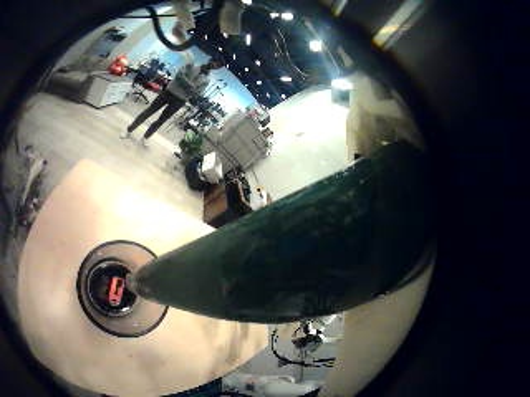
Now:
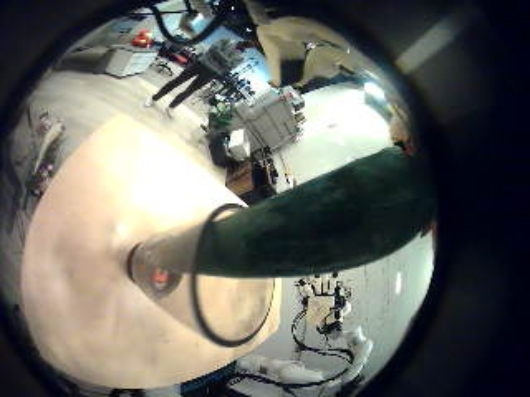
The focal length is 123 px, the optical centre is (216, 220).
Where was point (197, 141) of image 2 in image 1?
[172, 168]
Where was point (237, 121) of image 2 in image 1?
[208, 145]
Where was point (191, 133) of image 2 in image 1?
[165, 161]
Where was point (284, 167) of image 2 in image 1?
[257, 183]
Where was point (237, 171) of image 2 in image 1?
[213, 193]
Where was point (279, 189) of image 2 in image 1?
[253, 205]
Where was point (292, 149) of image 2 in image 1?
[264, 164]
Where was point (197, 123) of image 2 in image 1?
[171, 150]
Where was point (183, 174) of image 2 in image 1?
[139, 208]
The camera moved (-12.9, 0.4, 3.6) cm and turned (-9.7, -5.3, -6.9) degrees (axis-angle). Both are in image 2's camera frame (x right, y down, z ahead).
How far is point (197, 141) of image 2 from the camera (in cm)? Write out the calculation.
In image 1: (172, 168)
Lens distortion: too large to triangulate
Depth by eye ~ 172.7 cm
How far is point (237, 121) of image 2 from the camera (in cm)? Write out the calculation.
In image 1: (208, 145)
Lens distortion: too large to triangulate
Depth by eye ~ 163.2 cm
